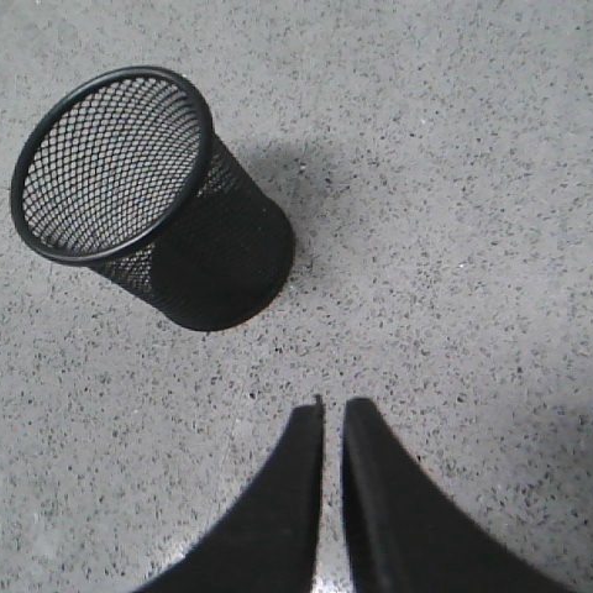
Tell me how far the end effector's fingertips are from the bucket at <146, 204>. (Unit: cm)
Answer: 23.1 cm
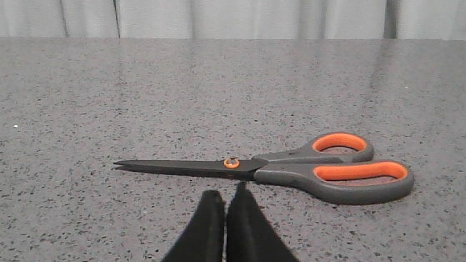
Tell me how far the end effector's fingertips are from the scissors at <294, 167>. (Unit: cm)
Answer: 16.6 cm
